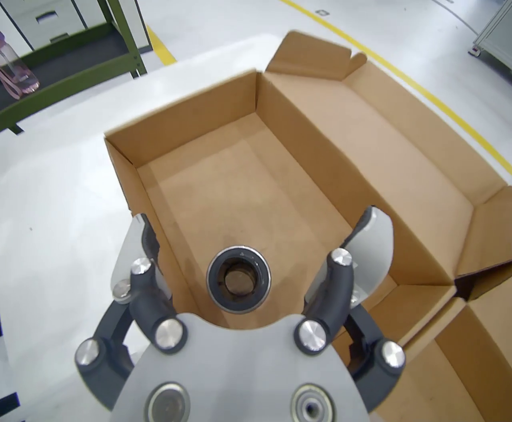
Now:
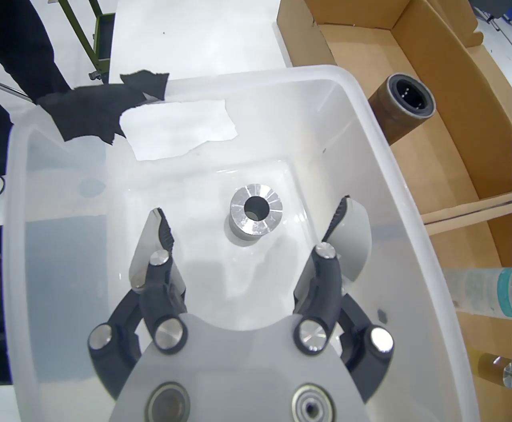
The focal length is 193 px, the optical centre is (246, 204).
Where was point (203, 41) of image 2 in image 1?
[67, 224]
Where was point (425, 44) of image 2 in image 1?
[286, 125]
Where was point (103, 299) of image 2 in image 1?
out of view
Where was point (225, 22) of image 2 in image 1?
[85, 188]
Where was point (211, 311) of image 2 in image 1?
out of view
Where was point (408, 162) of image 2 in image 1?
[299, 282]
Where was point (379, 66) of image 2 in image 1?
[249, 168]
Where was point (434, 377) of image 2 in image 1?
out of view
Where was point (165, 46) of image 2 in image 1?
[34, 246]
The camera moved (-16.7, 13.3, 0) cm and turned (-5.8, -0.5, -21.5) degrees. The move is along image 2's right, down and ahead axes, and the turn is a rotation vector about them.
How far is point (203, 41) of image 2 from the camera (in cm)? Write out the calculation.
In image 1: (67, 224)
Lens distortion: too large to triangulate
Estimated depth ≈ 24.8 cm
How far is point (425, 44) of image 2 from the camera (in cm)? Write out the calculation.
In image 1: (286, 125)
Lens distortion: too large to triangulate
Estimated depth ≈ 24.3 cm
